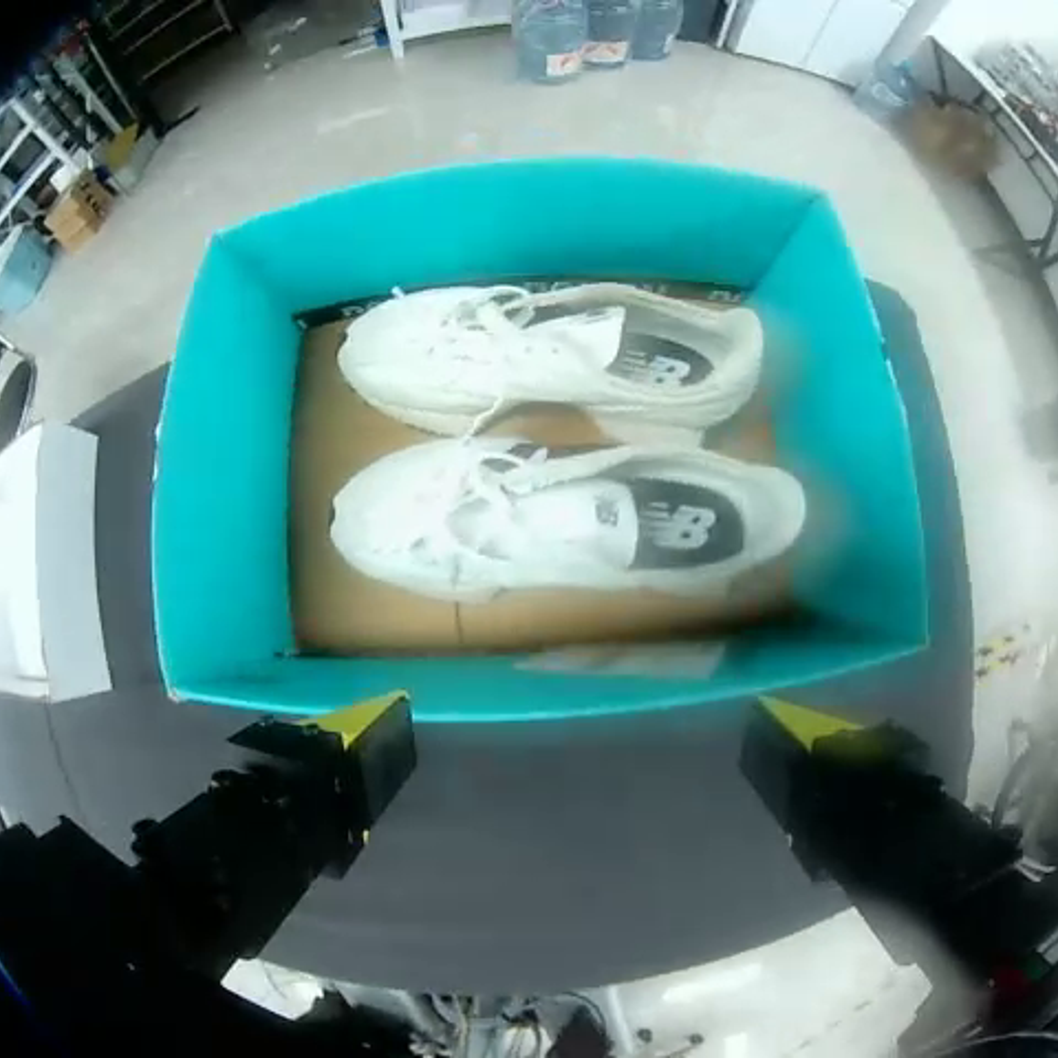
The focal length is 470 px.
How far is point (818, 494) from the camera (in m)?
0.286
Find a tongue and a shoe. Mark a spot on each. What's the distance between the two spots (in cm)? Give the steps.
Tongue: at (578, 516), depth ≈ 24.9 cm
Shoe: at (470, 519), depth ≈ 24.9 cm
Gap in the image plane ≈ 5.9 cm
Depth gap = 24.9 - 24.9 = 0.0 cm
Distance = sqrt(gap in the image plane^2 + depth gap^2) = sqrt(5.9^2 + 0.0^2) = 5.9 cm
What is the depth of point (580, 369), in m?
0.245
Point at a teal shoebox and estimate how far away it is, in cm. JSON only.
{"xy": [578, 219], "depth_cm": 25.7}
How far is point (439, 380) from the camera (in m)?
0.274
